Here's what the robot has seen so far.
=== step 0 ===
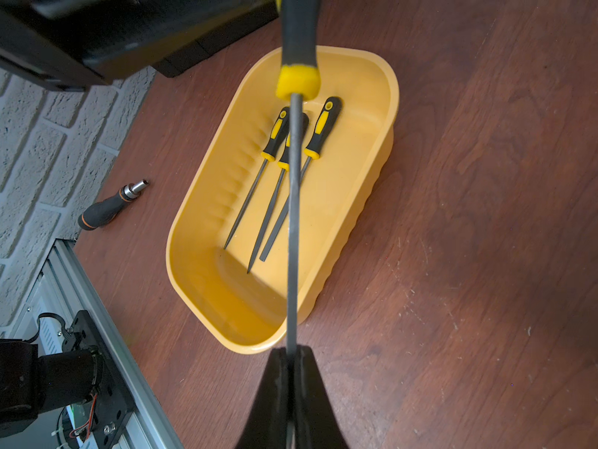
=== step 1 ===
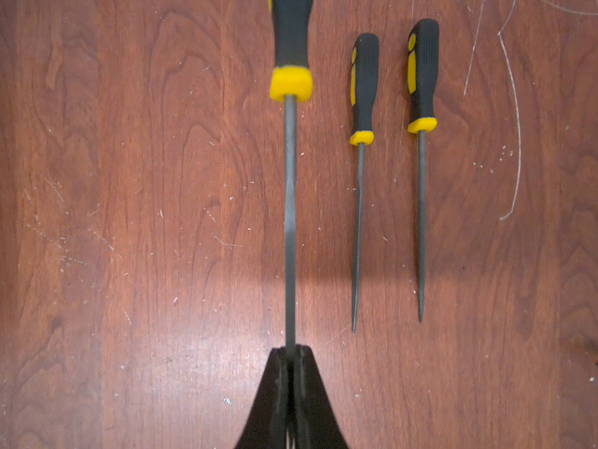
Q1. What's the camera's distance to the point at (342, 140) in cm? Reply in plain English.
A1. Estimated at 17.0 cm.

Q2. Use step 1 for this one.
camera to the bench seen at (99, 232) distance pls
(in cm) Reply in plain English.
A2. Its depth is about 16.7 cm.

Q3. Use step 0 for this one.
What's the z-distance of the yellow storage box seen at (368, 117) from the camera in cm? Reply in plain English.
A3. It's roughly 25.1 cm from the lens.

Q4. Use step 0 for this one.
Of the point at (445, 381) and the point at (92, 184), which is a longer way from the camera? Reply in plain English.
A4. It's the point at (92, 184).

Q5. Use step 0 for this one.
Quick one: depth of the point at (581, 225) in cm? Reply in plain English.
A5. Estimated at 17.1 cm.

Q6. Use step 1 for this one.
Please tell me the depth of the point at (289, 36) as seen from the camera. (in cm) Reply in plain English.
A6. Its depth is about 7.2 cm.

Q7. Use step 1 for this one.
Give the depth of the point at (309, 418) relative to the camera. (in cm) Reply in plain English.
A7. Approximately 6.3 cm.

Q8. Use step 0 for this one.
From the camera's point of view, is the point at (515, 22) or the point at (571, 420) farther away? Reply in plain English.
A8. The more distant is the point at (515, 22).

